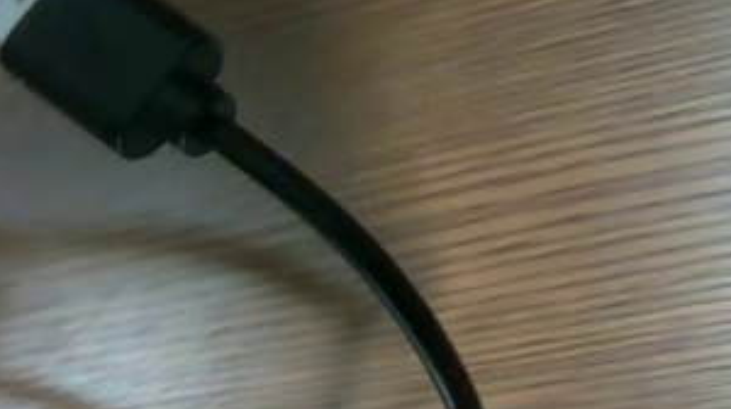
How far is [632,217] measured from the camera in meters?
0.10

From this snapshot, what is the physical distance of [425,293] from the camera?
0.11 meters

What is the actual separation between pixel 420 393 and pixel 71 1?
2.81 inches

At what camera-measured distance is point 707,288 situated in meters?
0.10

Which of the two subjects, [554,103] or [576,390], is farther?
[576,390]

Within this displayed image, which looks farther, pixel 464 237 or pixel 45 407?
pixel 45 407

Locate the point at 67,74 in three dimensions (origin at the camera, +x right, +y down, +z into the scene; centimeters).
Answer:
(-2.9, -1.3, 8.4)

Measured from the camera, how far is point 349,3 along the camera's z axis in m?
0.09

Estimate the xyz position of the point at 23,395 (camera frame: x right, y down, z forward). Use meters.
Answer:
(-0.053, 0.030, 0.136)

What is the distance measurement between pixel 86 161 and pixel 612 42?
70mm

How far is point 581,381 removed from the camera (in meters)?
0.11

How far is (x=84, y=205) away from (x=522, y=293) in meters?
0.06

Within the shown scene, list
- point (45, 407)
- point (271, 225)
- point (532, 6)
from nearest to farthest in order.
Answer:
1. point (532, 6)
2. point (271, 225)
3. point (45, 407)

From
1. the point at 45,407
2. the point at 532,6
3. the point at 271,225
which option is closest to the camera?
the point at 532,6

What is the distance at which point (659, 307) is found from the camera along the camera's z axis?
0.10 m

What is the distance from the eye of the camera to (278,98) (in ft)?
0.33

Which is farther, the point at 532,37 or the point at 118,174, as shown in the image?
the point at 118,174

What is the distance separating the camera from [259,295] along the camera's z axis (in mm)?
117

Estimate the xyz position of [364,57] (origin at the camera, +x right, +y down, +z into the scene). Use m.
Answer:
(0.000, -0.018, 0.096)

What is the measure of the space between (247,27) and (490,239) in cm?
4.1

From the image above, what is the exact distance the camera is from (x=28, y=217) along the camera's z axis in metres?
0.12
